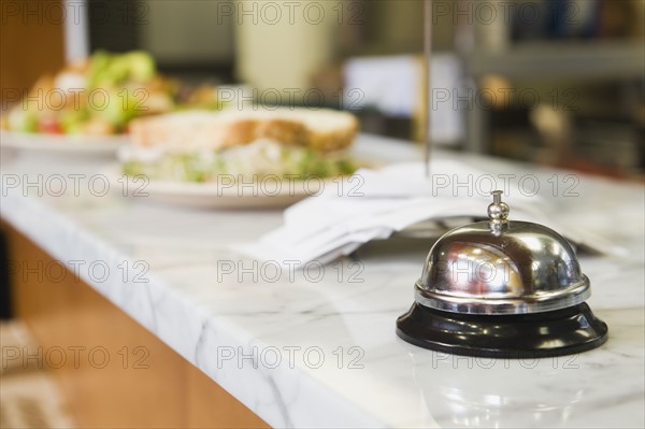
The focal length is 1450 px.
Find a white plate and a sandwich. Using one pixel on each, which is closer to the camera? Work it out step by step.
White plate: pixel (216, 191), depth ≈ 80.8 cm
Sandwich: pixel (242, 145), depth ≈ 92.4 cm
Depths: 80.8 < 92.4
Answer: white plate
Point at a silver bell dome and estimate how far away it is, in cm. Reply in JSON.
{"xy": [501, 268], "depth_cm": 55.1}
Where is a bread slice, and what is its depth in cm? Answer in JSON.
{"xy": [246, 129], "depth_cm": 92.8}
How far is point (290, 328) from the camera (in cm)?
58.6
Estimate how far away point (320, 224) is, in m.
0.69
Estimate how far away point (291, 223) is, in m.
0.70
